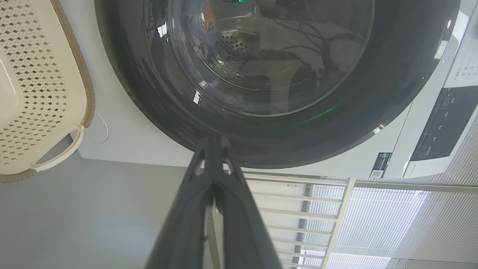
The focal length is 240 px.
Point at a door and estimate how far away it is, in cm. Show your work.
Location: (400, 92)
Opposite edges: (105, 50), (436, 50)
Size in pixels = 436 - 105 = 331 px
Actual size ≈ 45.7 cm
Distance from the camera = focal length * actual size / size in pixels = 240 * 45.7 / 331 = 33.1 cm
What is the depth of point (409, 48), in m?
0.302
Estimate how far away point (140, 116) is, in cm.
47.2
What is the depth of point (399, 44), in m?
0.306
